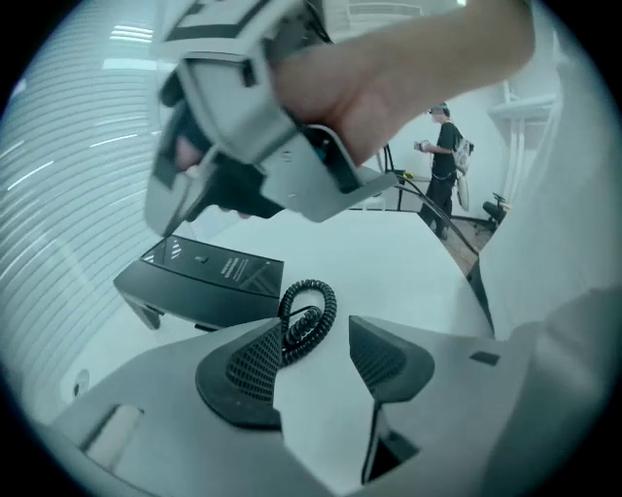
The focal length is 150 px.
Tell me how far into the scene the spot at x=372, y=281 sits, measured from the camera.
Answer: 28.9 cm.
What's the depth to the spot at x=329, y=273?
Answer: Roughly 31.9 cm from the viewpoint.
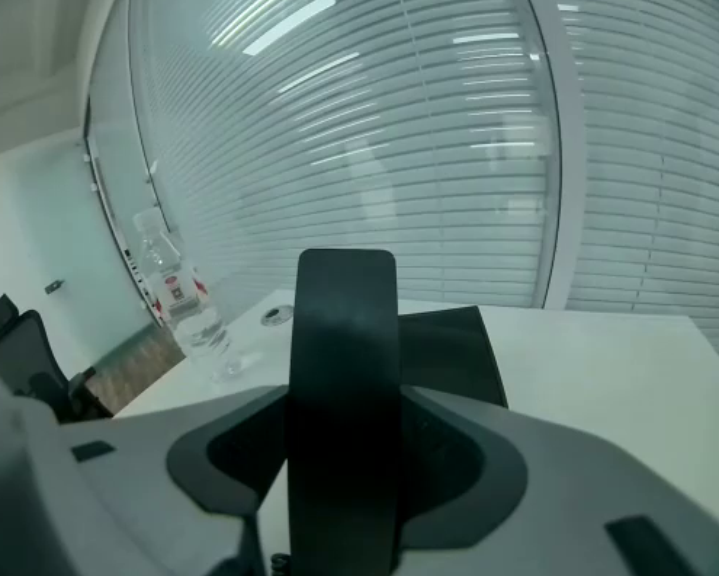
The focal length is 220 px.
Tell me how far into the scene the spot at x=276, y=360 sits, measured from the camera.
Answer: 29.9 cm.
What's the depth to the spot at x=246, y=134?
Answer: Roughly 35.4 cm from the viewpoint.
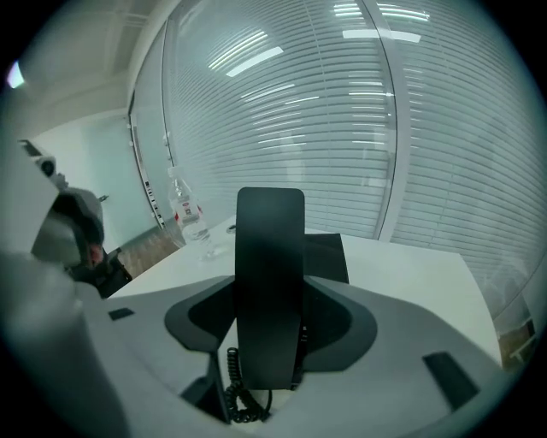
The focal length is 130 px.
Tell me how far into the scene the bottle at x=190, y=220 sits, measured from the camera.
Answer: 24.6 cm.
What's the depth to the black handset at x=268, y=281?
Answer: Roughly 9.2 cm from the viewpoint.
